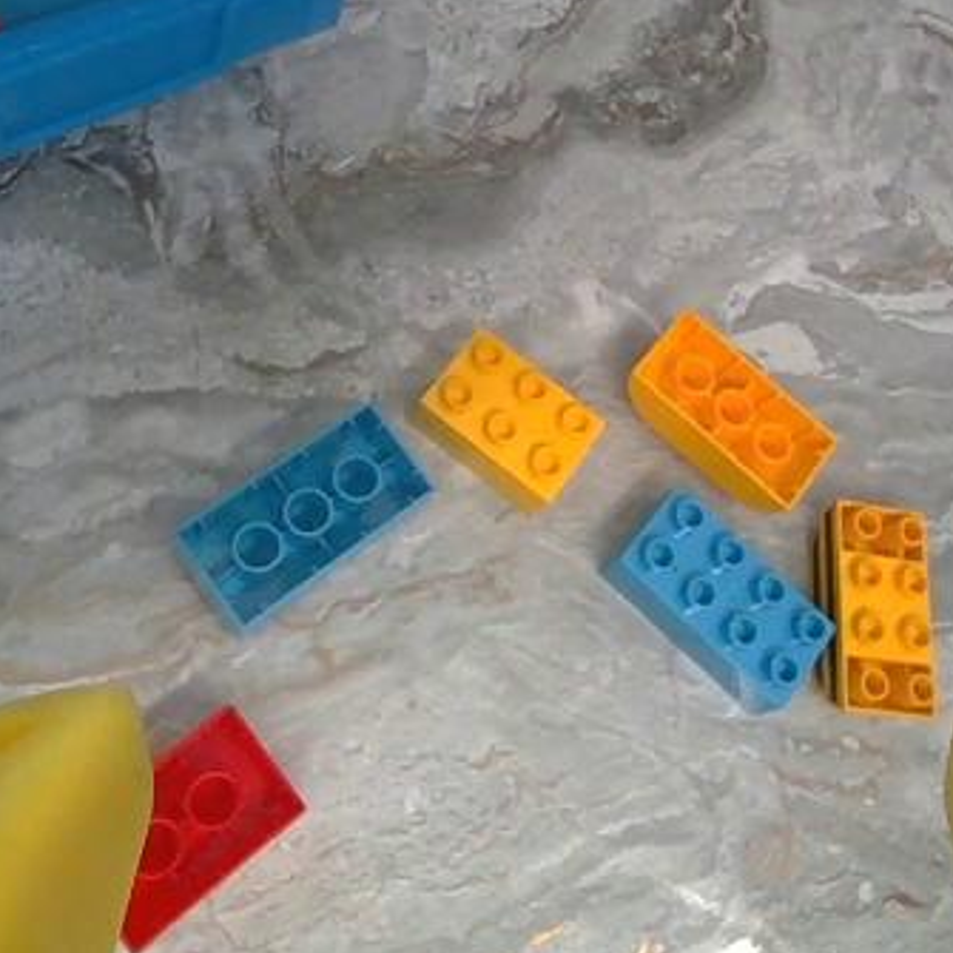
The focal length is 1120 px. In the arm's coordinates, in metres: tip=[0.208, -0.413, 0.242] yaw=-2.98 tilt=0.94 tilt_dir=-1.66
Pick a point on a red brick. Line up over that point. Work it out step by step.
Red brick: pixel (209, 820)
Spot straight below the gripper: (281, 833)
Error right in the picture: about -0.017 m
Error up in the picture: about 0.003 m
Picture right, in the arm's axes = (cos(yaw), sin(yaw)) = (cos(-2.98), sin(-2.98)) = (-0.987, -0.161)
Picture up, in the arm's axes = (-sin(yaw), cos(yaw)) = (0.161, -0.987)
Move = error right * picture right + error up * picture up = -0.017 * (-0.987, -0.161) + 0.003 * (0.161, -0.987) = (0.017, 0.000) m
Target = tip + move = (0.208, -0.413) + (0.017, 0.000) = (0.225, -0.413) m
Length of the move = sqrt(0.017^2 + 0.000^2) = 0.017 m
Already lined up (within 0.02 m)? 0.017 < 0.02, so yes
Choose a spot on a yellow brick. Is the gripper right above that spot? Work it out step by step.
Yellow brick: pixel (513, 419)
Spot straight below the gripper: (281, 833)
Error right in the picture: about 0.055 m
Error up in the picture: about 0.110 m
Picture right, in the arm's axes = (cos(yaw), sin(yaw)) = (cos(-2.98), sin(-2.98)) = (-0.987, -0.161)
Picture up, in the arm's axes = (-sin(yaw), cos(yaw)) = (0.161, -0.987)
Move = error right * picture right + error up * picture up = 0.055 * (-0.987, -0.161) + 0.110 * (0.161, -0.987) = (-0.037, -0.117) m
Target = tip + move = (0.208, -0.413) + (-0.037, -0.117) = (0.171, -0.530) m
Length of the move = sqrt((-0.037)^2 + (-0.117)^2) = 0.123 m
Lined up (within 0.02 m)? 0.123 >= 0.02, so no
